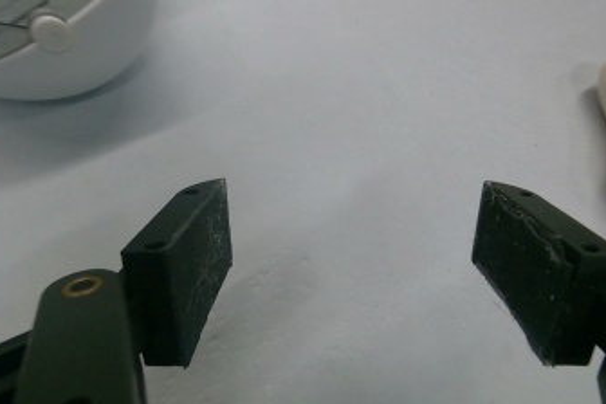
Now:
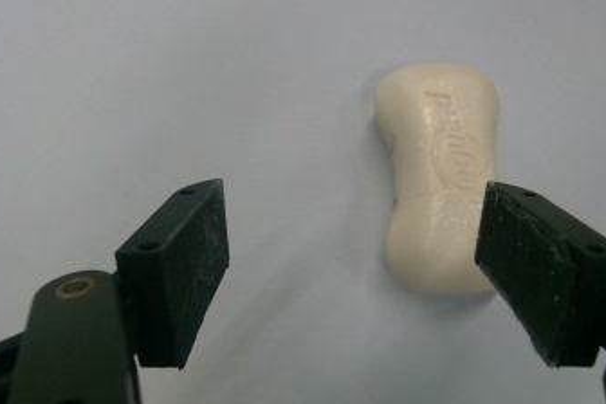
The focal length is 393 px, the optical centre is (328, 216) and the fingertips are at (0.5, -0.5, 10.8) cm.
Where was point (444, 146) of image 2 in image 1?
out of view
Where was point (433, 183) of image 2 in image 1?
out of view
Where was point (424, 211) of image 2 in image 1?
out of view
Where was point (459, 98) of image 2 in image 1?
out of view
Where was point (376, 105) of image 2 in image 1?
[605, 74]
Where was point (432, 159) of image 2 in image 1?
out of view
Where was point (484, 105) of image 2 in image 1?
out of view
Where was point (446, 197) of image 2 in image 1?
out of view
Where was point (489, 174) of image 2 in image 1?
out of view
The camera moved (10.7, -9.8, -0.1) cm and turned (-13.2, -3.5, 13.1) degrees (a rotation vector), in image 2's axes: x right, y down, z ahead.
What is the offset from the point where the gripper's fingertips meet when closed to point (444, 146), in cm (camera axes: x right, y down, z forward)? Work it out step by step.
Same point in image 1: out of view, so can't triangulate
Depth by eye ≈ 14.6 cm
Right of the camera = (x − centre x) × depth / focal length = (444 − 328) × 14.6 / 393 = 4.3 cm
Down from the camera = (y − centre y) × depth / focal length = (146 − 216) × 14.6 / 393 = -2.6 cm
From the fingertips = (right, down, depth) − fingertips = (4.3, -2.6, 14.6) − (0.5, -0.5, 10.8) = (3.8, -2.1, 3.8) cm
If I closed now, would that point be between the fingertips? no
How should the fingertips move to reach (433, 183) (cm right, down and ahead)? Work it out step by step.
Same point in image 1: out of view, so can't triangulate
Depth by eye ≈ 14.3 cm
Right of the camera = (x − centre x) × depth / focal length = (433 − 328) × 14.3 / 393 = 3.8 cm
Down from the camera = (y − centre y) × depth / focal length = (183 − 216) × 14.3 / 393 = -1.2 cm
From the fingertips = (right, down, depth) − fingertips = (3.8, -1.2, 14.3) − (0.5, -0.5, 10.8) = (3.3, -0.7, 3.5) cm
If I closed now, would that point be between the fingertips? no
